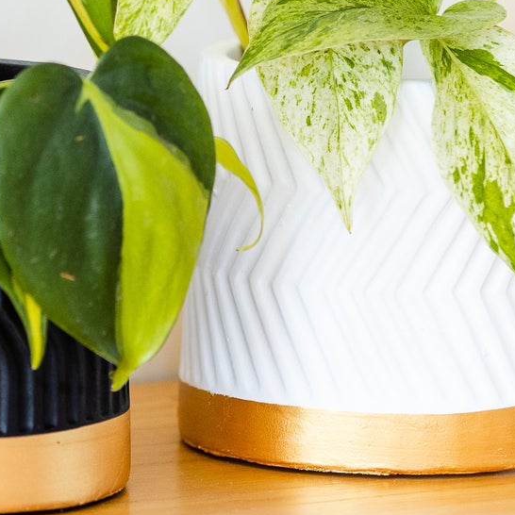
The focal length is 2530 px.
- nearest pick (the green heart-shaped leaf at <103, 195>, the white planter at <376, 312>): green heart-shaped leaf
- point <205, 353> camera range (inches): 31.5
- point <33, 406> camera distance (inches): 28.1
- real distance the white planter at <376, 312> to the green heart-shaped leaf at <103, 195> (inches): 5.6
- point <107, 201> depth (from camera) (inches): 26.1
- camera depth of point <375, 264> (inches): 30.3
